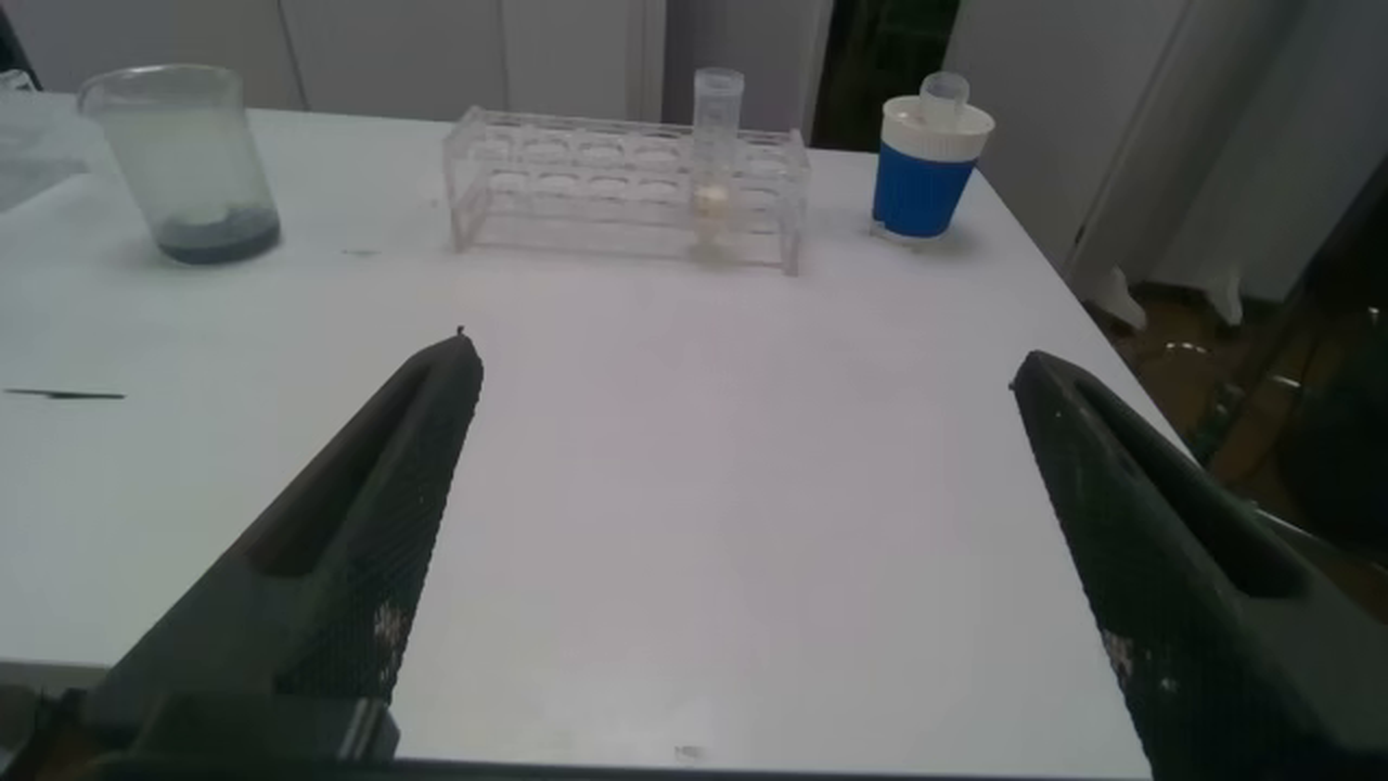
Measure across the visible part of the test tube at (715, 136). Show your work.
Physical size ≈ 10.1 cm
Endpoints: (710, 231), (719, 69)
Size in the image = √((719 − 710)² + (231 − 69)²) = 162 px
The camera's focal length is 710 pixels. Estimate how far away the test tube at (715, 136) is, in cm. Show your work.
Depth = focal length × physical size / size in the image = 710 × 10.1 / 162 = 44.3 cm
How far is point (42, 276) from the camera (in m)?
0.431
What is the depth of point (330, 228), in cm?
49.9
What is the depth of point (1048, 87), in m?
1.424
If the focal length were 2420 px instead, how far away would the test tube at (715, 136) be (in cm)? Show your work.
Depth = focal length × physical size / size in the image = 2420 × 10.1 / 162 = 150.9 cm
